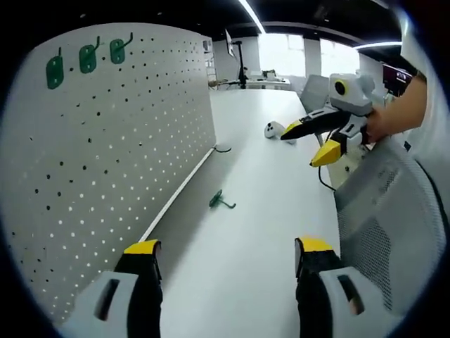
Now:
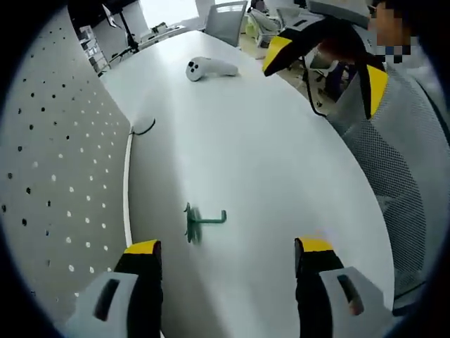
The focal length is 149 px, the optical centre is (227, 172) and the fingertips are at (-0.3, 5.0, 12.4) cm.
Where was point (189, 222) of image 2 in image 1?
[216, 198]
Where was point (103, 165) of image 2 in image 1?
[181, 156]
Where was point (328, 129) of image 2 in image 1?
[329, 200]
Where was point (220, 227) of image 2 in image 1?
[228, 209]
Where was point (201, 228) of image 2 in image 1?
[219, 204]
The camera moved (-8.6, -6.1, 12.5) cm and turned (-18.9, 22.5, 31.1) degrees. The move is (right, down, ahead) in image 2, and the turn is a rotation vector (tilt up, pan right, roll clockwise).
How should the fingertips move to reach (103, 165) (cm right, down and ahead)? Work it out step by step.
In image 1: (181, 156)
Lens distortion: too large to triangulate
Depth ≈ 15.2 cm
Right of the camera ≈ -16.9 cm
Down from the camera ≈ -0.9 cm
From the fingertips = (right, down, depth) − fingertips = (-16.9, -0.9, 15.2) − (-0.3, 5.0, 12.4) = (-16.6, -5.9, 2.8) cm
Is that point where the fingertips would close? no
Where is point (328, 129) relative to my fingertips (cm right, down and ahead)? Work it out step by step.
In image 1: (329, 200)
Lens distortion: large, but it mostly cancels out here
With the camera's turn undone = (329, 200) rotated by (18.9, -22.5, -31.1) degrees = (250, 116)
Shift in x = 250 − 328 = -78 px
Pixels from centre = 250 − 227 = 23 px
Depth = (focal length × move right − pixels from centre × move ahead) ÷ shift = (149 × (-8.6) − 23 × 12.5) ÷ (-78) = (-1281.4 − 287.5) ÷ (-78) = -1568.9 ÷ (-78) = 20.1 cm
Right of the camera ≈ 17.0 cm
Down from the camera ≈ -7.1 cm
From the fingertips = (right, down, depth) − fingertips = (17.0, -7.1, 20.1) − (-0.3, 5.0, 12.4) = (17.3, -12.1, 7.7) cm
Is that point where the fingertips would close? no
